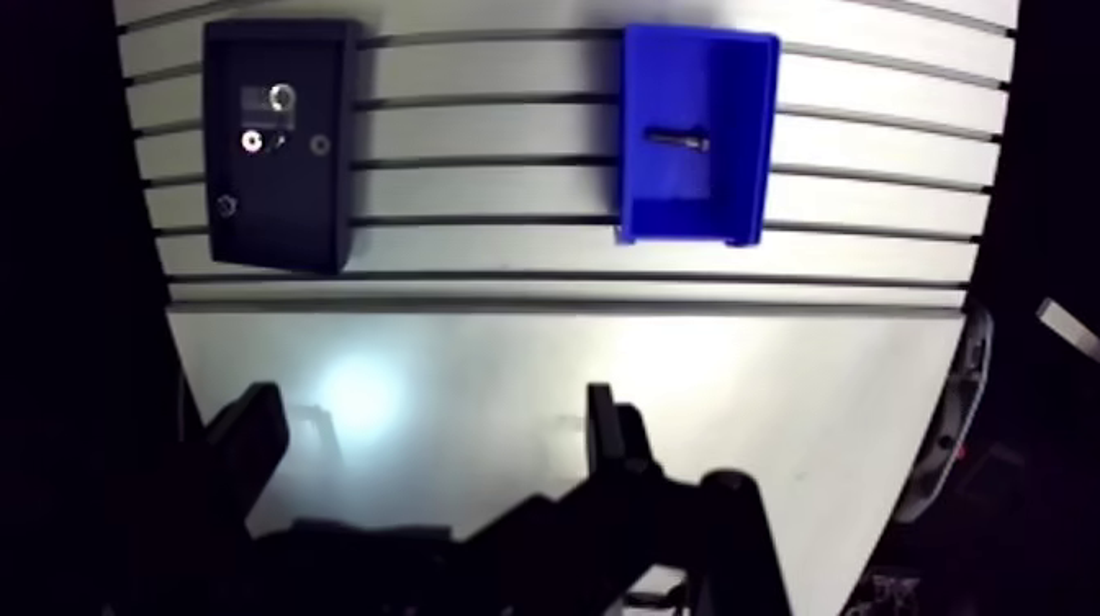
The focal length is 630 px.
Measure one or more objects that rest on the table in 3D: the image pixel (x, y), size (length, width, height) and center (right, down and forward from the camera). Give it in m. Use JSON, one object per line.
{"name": "blue plastic bin", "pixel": [721, 86], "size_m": [0.158, 0.104, 0.077], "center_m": [0.099, -0.123, 0.432]}

